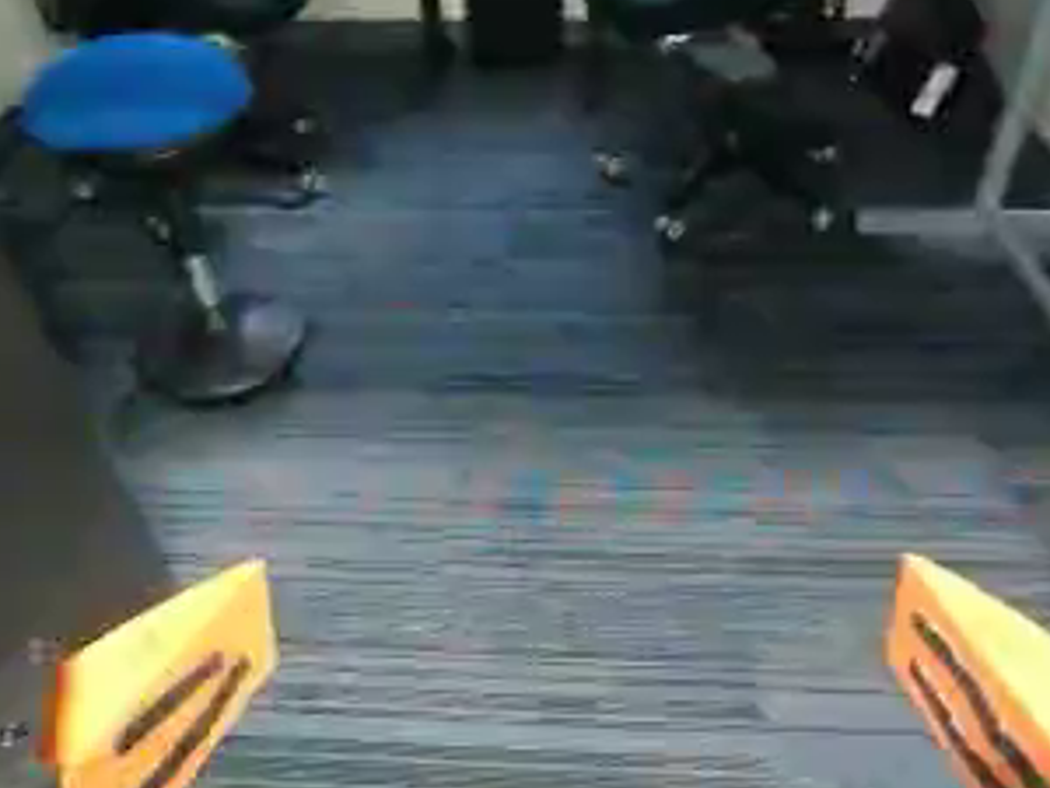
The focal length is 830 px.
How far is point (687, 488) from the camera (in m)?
1.336
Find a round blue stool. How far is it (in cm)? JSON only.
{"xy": [124, 110], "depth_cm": 118.6}
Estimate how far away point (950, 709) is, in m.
0.157
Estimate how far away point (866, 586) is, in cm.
118.6
